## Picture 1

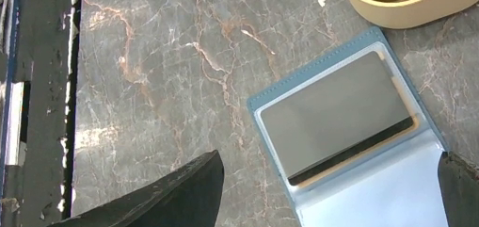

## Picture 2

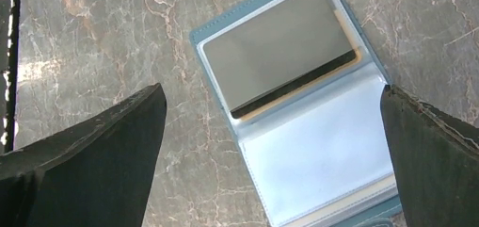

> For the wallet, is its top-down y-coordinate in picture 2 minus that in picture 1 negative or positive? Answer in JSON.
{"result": "negative"}
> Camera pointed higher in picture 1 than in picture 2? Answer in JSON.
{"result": "yes"}
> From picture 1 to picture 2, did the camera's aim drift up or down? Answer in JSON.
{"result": "down"}
